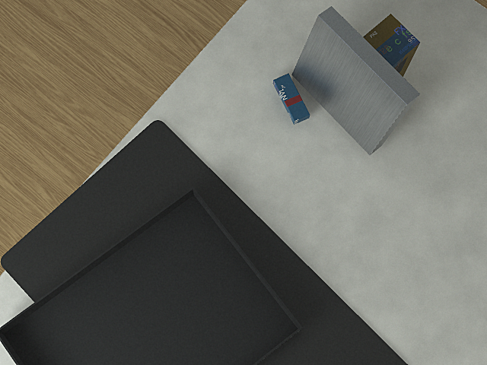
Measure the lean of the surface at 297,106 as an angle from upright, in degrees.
About 90°.
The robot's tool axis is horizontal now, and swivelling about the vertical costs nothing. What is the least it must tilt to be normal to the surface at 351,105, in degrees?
About 14°.
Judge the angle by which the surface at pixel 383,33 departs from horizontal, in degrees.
About 0°.
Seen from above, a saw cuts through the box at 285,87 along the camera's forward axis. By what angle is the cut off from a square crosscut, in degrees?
About 65°.
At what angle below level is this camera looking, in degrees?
About 74°.
